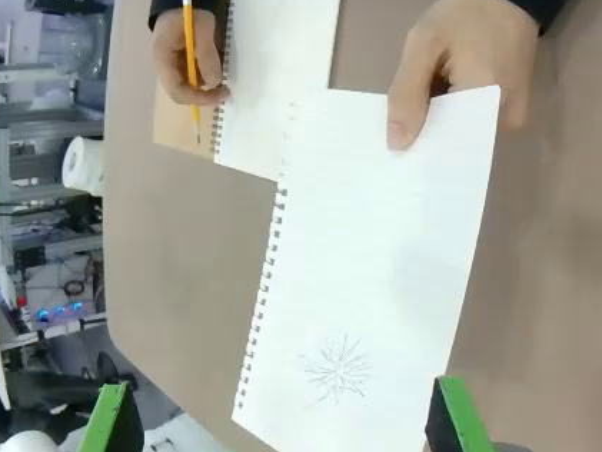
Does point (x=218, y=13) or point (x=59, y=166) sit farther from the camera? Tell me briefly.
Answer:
Between point (x=218, y=13) and point (x=59, y=166), the object deeper in the scene is point (x=59, y=166).
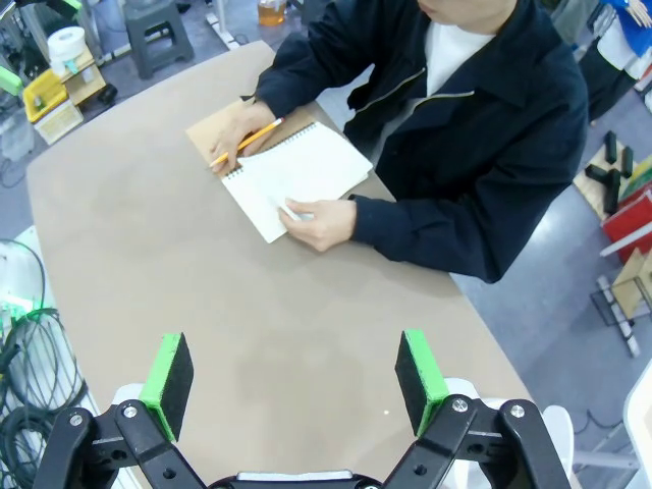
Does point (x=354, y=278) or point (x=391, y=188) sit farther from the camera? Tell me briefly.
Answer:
Between point (x=354, y=278) and point (x=391, y=188), the object deeper in the scene is point (x=391, y=188).
